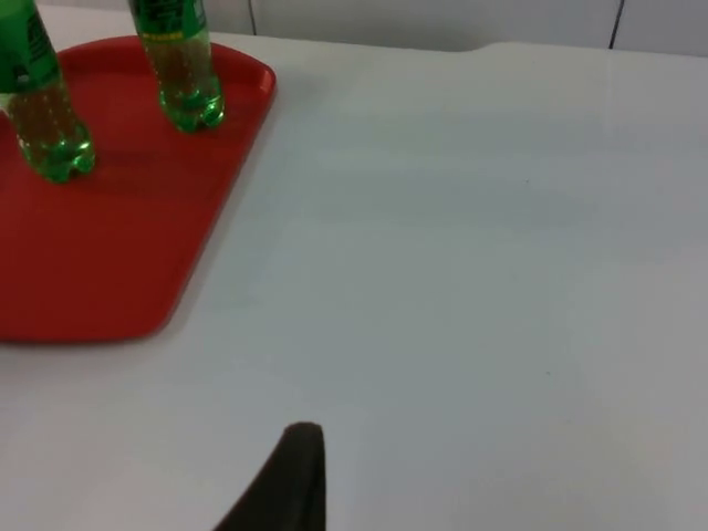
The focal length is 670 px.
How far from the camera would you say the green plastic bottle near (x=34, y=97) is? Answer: 21.4 inches
